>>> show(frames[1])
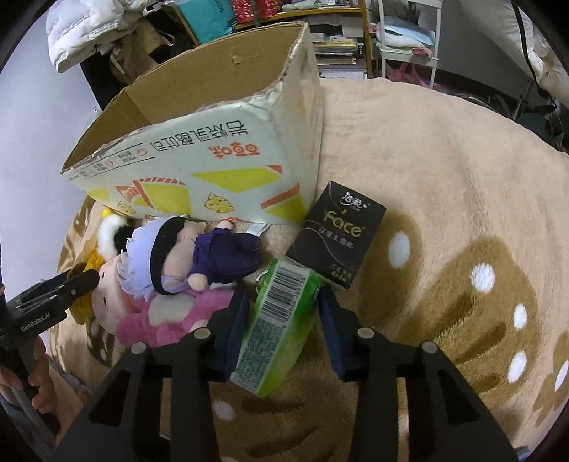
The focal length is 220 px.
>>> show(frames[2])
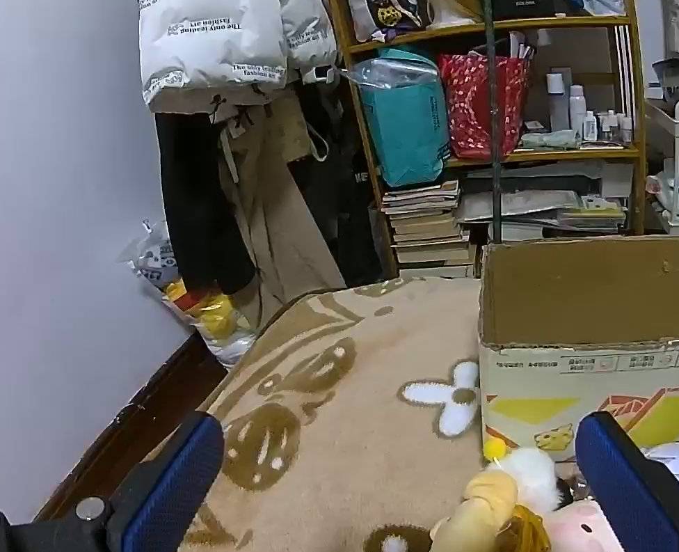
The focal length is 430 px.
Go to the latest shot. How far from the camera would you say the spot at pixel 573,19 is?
About 72.0 cm.
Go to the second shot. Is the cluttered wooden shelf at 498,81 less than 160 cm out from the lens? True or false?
True.
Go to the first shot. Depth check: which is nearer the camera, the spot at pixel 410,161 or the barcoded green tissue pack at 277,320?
The barcoded green tissue pack at 277,320.
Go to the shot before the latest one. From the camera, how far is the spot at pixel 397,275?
About 14.0 cm.
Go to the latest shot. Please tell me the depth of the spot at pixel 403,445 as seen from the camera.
About 32.2 cm.
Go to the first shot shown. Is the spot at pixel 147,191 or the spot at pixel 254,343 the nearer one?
The spot at pixel 254,343.
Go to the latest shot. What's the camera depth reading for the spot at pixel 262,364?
About 51.3 cm.
